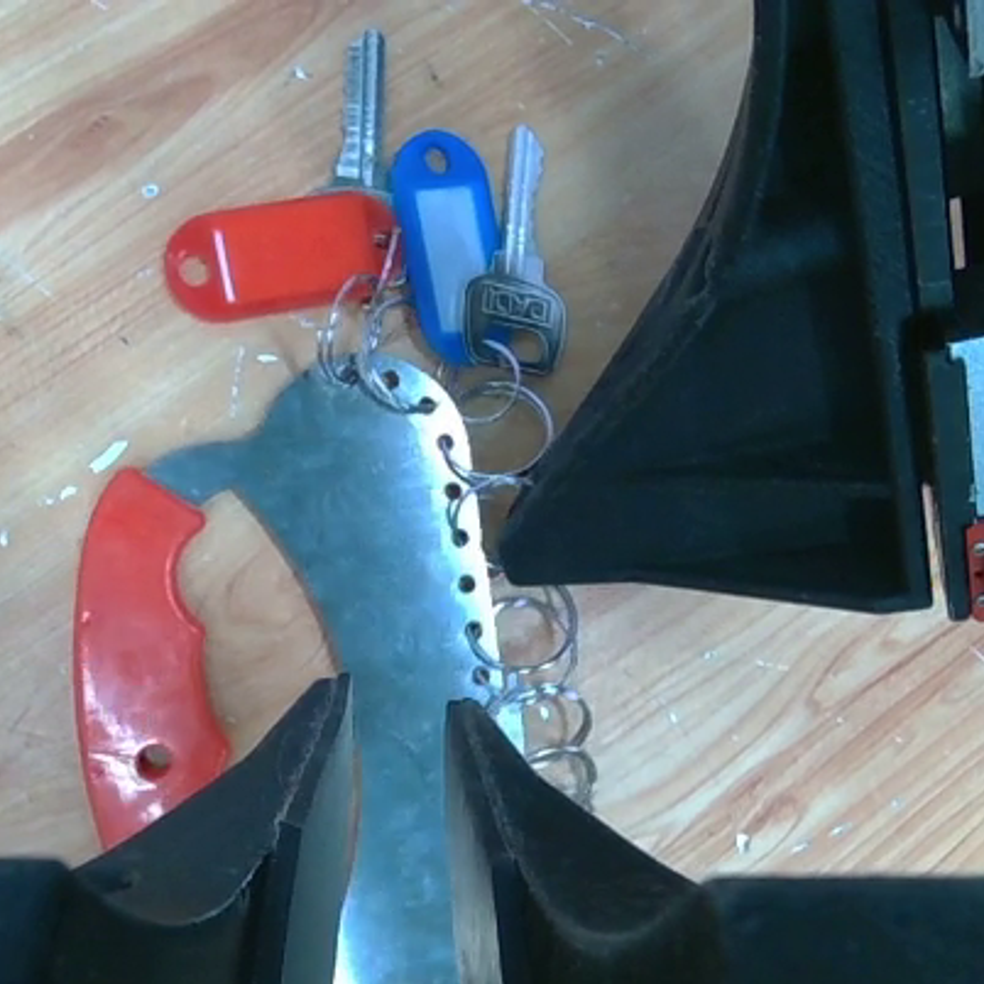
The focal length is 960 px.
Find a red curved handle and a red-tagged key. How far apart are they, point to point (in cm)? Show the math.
Red curved handle: pixel (150, 740), depth ~ 19.6 cm
Red-tagged key: pixel (260, 258), depth ~ 19.5 cm
Difference in the image plane ~ 10.1 cm
Depth difference = 19.6 - 19.5 = 0.1 cm
Straight-line distance = sqrt(difference in the image plane**2 + depth difference**2) = sqrt(10.1**2 + 0.1**2) = 10.1 cm
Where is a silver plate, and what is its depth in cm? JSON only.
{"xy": [346, 478], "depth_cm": 20.2}
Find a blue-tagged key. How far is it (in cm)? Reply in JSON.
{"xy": [444, 206], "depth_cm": 19.9}
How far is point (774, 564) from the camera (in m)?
0.17
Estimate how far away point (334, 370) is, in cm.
20.1
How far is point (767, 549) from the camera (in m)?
0.17
